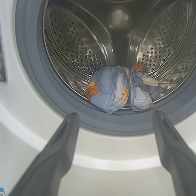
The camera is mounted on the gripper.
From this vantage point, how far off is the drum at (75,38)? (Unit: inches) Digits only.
24
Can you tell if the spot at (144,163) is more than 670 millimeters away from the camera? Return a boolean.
false
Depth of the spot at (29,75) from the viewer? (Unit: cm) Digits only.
30
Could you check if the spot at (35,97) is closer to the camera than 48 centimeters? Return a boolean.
true
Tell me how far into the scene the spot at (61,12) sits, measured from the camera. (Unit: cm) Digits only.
58
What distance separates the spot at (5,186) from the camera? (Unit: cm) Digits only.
42
